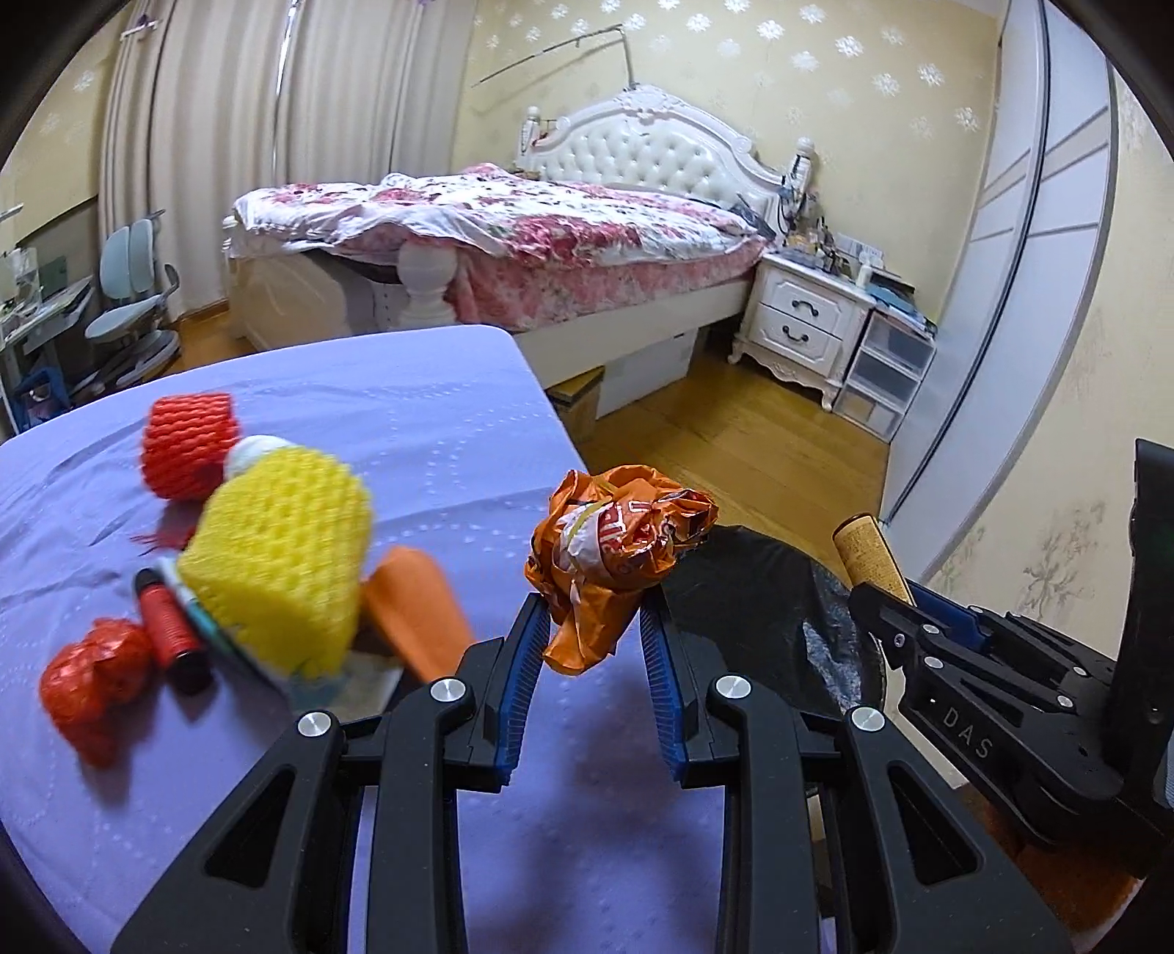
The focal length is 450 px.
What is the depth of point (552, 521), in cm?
11.0
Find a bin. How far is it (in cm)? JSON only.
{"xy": [756, 624], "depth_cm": 41.1}
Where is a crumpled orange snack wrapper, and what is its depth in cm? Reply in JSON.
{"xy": [617, 547], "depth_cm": 9.9}
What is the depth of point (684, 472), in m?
1.283
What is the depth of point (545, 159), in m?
2.346
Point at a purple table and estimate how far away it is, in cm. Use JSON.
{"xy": [412, 441], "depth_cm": 25.7}
